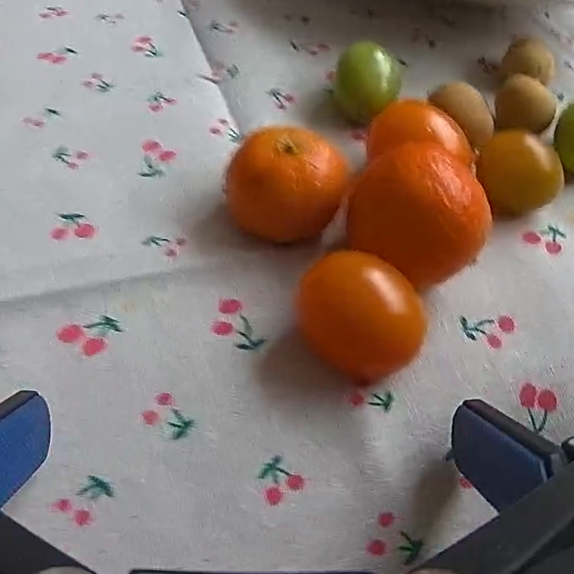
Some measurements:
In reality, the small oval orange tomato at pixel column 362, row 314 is 3.5 cm wide.
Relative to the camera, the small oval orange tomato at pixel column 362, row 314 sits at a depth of 15.2 cm.
